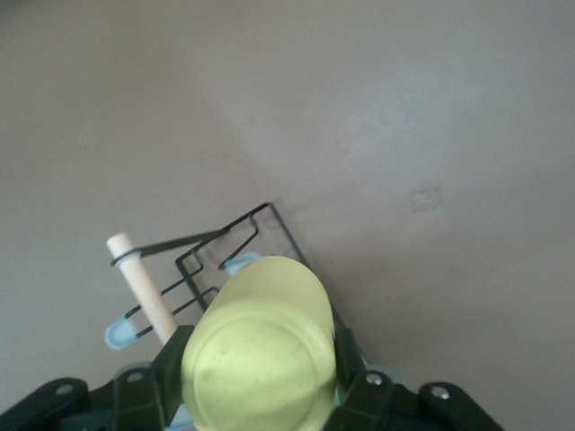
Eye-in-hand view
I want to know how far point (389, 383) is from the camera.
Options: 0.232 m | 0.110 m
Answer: 0.110 m
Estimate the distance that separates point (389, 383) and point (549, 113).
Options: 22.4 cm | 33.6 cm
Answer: 33.6 cm
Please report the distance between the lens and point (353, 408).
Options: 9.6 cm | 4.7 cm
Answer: 9.6 cm
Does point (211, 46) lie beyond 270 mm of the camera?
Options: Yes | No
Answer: Yes
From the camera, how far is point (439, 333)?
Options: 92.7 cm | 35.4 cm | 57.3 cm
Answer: 35.4 cm
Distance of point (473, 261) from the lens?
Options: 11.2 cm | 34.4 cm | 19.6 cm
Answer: 34.4 cm
